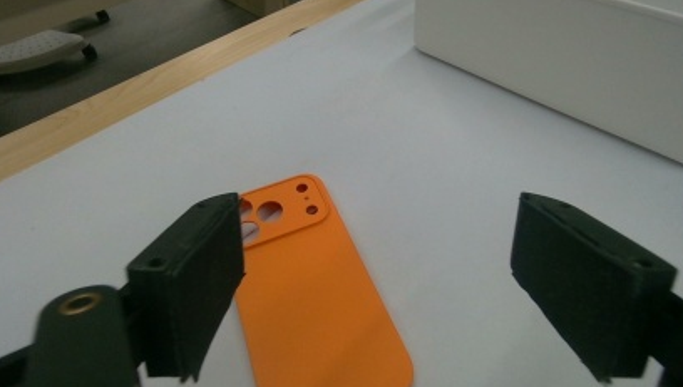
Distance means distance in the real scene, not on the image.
- the point at (344, 74)–the point at (405, 327) distance: 24 cm
- closer one (the point at (405, 327), the point at (164, 131)): the point at (405, 327)
- camera distance difference the point at (387, 327) vs the point at (161, 319): 12 cm
- estimated depth of the point at (600, 265): 7 cm
- Euclidean the point at (164, 131)–the point at (387, 327): 25 cm
- depth at the point at (22, 133): 35 cm
- depth of the point at (344, 74): 35 cm
